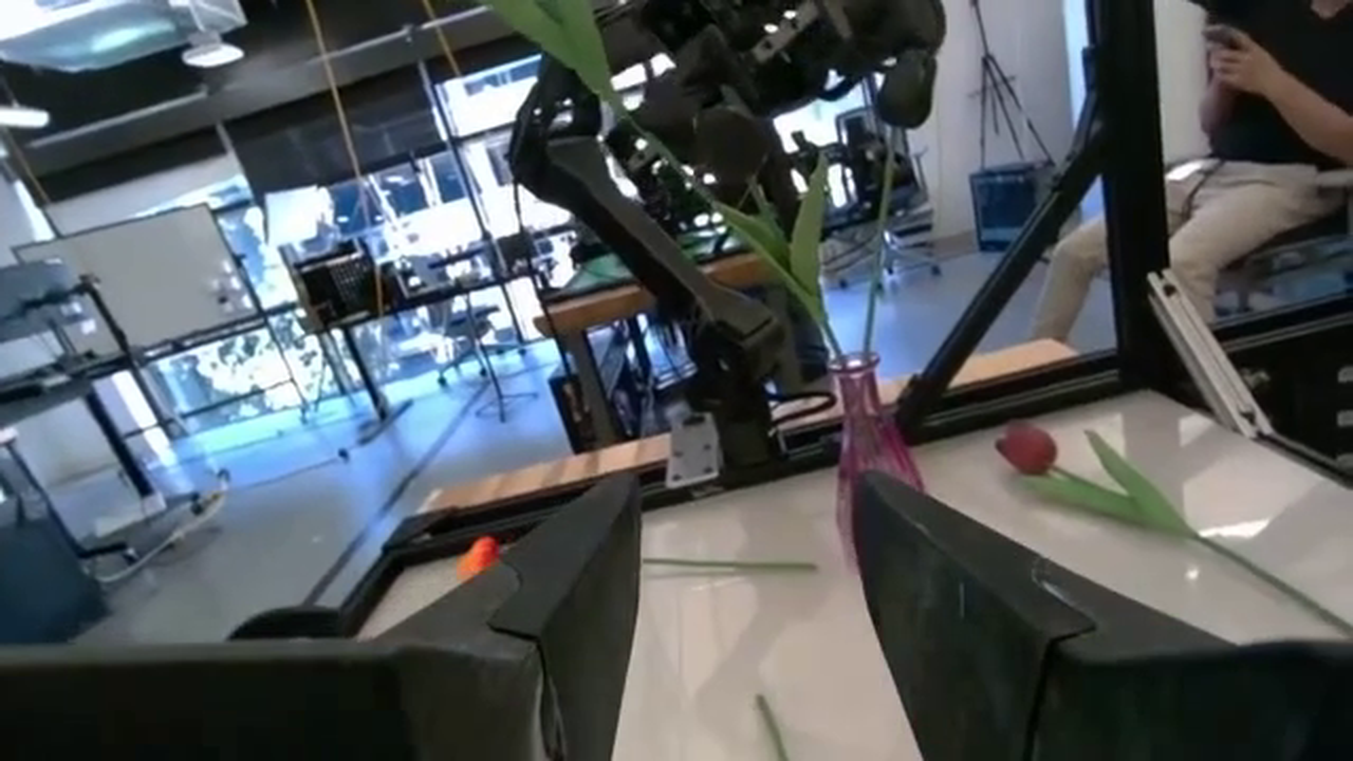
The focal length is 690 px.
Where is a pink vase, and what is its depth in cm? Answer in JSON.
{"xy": [876, 451], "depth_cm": 46.4}
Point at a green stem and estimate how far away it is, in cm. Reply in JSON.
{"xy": [1218, 548], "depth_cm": 40.0}
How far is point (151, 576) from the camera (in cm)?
311.9
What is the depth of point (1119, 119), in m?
0.532
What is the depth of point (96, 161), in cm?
422.4
